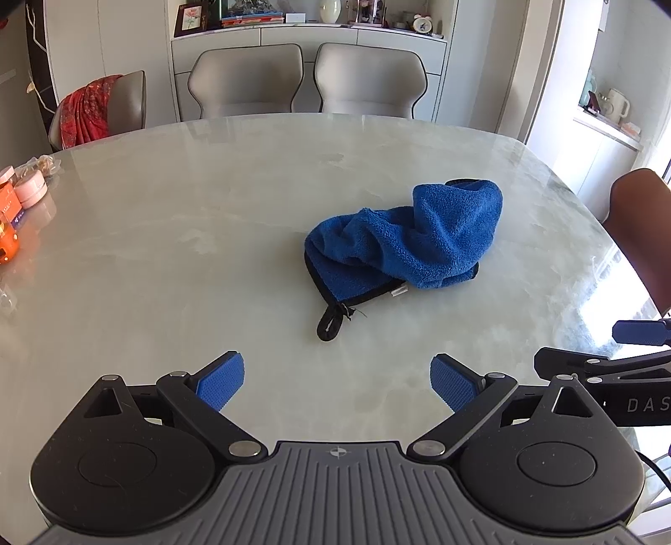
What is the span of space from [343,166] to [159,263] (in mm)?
323

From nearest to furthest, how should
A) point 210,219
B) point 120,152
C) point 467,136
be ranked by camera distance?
point 210,219
point 120,152
point 467,136

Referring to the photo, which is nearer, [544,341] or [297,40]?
[544,341]

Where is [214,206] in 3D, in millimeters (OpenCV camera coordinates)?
(-174, -107, 406)

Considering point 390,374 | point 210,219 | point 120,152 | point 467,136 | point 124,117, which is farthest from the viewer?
point 124,117

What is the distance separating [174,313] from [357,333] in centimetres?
18.6

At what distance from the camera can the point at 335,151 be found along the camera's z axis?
53.5cm

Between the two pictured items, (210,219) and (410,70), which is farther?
(410,70)

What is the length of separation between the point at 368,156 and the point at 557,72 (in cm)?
120.0

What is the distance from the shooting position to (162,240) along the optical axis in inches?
14.11

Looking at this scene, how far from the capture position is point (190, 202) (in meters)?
0.413

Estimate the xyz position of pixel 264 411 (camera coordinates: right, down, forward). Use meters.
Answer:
(-0.060, 0.104, 0.238)

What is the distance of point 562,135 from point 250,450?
1.731 metres

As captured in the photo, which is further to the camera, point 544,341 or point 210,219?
point 210,219

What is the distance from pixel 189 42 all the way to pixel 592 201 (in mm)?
2573

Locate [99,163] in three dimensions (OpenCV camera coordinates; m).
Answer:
(-0.531, -0.266, 0.509)

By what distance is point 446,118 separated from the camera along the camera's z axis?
4.434 feet

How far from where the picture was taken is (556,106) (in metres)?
1.018

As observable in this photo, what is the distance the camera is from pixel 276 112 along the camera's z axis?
107.3 centimetres

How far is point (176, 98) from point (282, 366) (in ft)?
4.781

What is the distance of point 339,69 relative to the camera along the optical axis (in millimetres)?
1006

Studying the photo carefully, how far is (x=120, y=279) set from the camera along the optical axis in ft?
1.023

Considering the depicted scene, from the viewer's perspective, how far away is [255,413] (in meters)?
0.235
